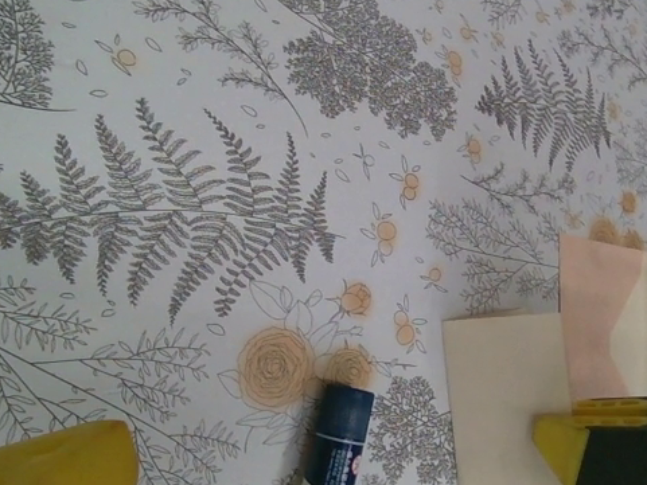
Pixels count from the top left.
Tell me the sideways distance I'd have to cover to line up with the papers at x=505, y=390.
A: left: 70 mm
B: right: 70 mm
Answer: B
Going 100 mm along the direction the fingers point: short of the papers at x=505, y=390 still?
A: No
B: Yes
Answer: B
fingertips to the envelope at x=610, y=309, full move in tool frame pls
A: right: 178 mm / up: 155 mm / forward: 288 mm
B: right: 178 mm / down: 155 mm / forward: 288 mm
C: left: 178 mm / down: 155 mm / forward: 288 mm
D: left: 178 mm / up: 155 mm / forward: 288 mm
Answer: B
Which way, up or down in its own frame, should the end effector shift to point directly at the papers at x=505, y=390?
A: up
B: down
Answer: B
